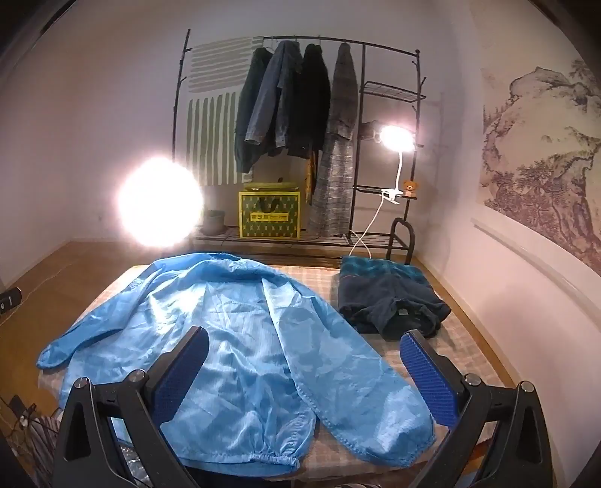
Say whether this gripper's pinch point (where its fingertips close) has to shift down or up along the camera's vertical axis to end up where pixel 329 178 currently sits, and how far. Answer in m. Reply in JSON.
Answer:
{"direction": "up", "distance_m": 0.422}

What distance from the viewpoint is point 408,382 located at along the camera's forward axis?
0.386 metres

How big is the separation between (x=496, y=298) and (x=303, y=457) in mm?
1157

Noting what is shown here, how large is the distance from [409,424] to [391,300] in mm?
333

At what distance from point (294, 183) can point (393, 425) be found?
1.287m

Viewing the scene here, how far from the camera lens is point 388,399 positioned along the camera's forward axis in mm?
361

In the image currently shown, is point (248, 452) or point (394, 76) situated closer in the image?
point (248, 452)

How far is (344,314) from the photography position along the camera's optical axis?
57.4cm

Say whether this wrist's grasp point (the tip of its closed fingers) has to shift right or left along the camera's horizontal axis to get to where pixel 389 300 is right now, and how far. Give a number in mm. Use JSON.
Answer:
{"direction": "right", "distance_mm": 234}

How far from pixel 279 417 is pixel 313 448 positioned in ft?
0.270

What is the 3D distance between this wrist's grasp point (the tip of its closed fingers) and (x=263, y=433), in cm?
30.2

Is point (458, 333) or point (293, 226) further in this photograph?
point (293, 226)

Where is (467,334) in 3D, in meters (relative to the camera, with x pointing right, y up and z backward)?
(0.504, -0.223, -0.537)

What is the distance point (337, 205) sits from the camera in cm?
112.6

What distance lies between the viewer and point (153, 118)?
4.141 ft

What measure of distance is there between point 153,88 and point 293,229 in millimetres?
1635

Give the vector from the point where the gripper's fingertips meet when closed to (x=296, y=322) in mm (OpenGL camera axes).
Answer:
(-13, -116, -424)

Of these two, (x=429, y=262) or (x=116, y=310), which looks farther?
(x=429, y=262)

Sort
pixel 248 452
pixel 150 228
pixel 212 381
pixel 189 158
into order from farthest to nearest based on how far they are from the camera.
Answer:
pixel 189 158
pixel 150 228
pixel 212 381
pixel 248 452

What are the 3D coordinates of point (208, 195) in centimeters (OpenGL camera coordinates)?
(-56.9, 39.8, -130.1)

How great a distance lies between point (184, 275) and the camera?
693mm

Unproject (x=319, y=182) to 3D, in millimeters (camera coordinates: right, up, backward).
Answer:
(86, 373, -1055)

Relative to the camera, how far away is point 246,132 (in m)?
0.921

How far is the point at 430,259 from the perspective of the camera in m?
1.646

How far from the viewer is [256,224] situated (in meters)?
1.249

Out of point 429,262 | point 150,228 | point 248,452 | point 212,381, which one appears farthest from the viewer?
point 429,262

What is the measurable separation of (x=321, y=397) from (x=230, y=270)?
1.613 ft
